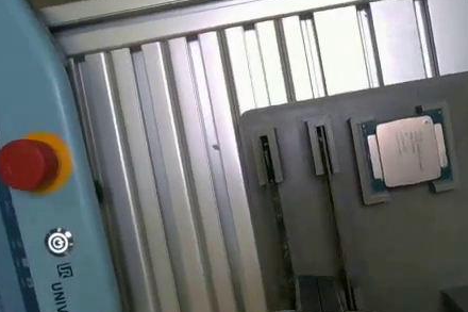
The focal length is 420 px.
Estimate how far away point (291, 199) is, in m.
0.283
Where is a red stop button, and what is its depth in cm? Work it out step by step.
Position in the image: (27, 164)
Endpoints: (27, 140), (27, 191)
Span in the image = 191 − 140 = 51 px
Actual span ≈ 2.8 cm
Depth = focal length × actual span / span in the image = 420 × 2.8 / 51 = 23.1 cm
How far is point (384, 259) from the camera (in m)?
0.283
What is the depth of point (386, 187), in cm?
27.2
